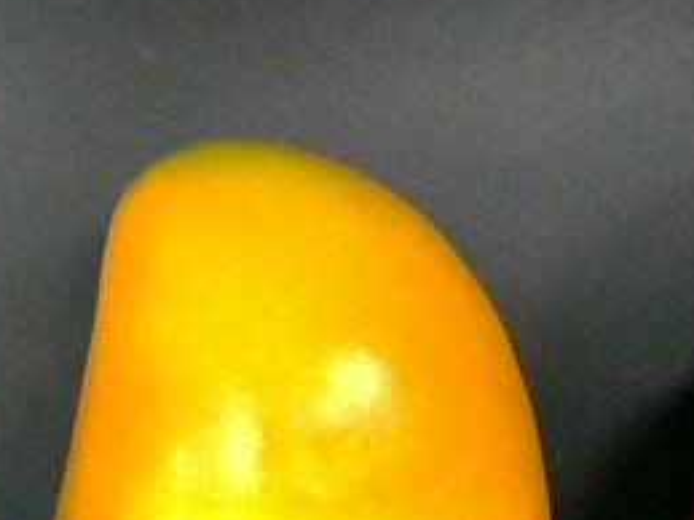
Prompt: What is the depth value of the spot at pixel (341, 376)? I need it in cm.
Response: 10.6 cm

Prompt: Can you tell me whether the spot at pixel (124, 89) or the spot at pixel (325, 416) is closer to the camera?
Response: the spot at pixel (325, 416)

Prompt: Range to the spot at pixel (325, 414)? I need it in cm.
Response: 10.5 cm

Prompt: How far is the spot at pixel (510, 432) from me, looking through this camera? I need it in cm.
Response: 11.7 cm

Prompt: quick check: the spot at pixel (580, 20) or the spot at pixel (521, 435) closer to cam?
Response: the spot at pixel (521, 435)

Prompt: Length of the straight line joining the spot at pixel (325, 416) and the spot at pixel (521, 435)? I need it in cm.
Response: 2.6 cm

